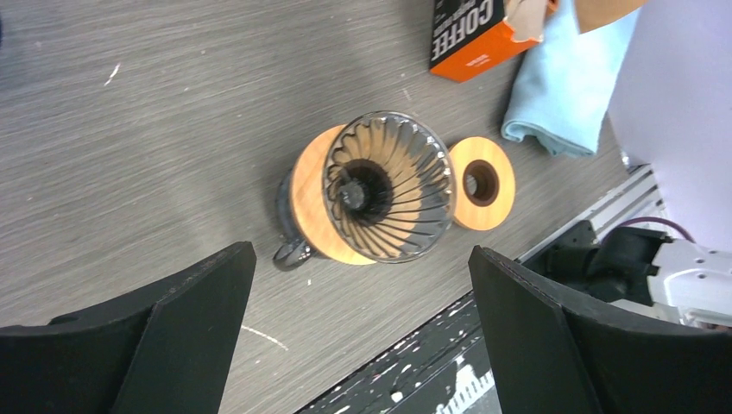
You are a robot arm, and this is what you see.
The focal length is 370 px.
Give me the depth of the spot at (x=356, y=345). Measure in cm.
41.9 cm
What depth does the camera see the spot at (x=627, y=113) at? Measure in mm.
670 mm
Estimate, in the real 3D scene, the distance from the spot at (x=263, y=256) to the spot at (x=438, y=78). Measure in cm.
31.7 cm
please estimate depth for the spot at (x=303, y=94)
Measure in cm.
41.1 cm
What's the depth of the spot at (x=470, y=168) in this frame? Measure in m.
0.470 m
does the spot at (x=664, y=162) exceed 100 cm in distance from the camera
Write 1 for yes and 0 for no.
0
